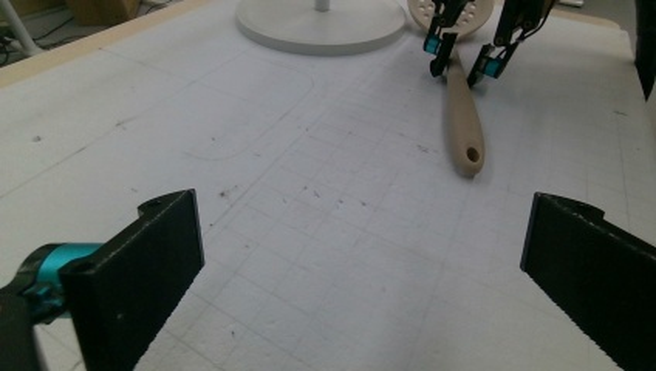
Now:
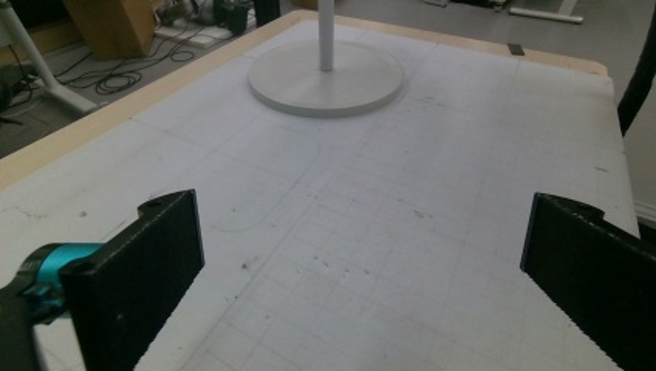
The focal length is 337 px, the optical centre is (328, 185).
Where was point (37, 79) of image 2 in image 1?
[14, 41]
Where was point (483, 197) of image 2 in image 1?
[493, 134]
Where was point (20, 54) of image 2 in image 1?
out of view
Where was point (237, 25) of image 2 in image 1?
out of view
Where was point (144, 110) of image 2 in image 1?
[117, 42]
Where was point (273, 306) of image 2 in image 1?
[254, 235]
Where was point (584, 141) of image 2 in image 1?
[600, 87]
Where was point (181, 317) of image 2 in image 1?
hidden
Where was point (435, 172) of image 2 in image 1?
[440, 110]
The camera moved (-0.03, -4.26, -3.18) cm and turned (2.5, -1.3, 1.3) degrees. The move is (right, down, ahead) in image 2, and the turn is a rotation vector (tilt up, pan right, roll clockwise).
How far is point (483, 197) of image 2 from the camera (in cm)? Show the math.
In image 1: (493, 134)
Lens distortion: small
Corrected for the turn = (493, 134) rotated by (-2.5, 1.3, -1.3) degrees = (501, 145)
Disparity in y = 145 - 197 = -52 px
Pixels from centre = 145 - 185 = -40 px
Depth = (focal length × move down - pixels from centre × move ahead) / disparity = (337 × (-4.26) - (-40) × (-3.18)) / (-52) = (-1435.62 - 127.2) / (-52) = -1562.82 / (-52) = 30.1 cm
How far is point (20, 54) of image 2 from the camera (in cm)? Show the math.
In image 1: out of view, so can't triangulate
Depth ≈ 171.3 cm
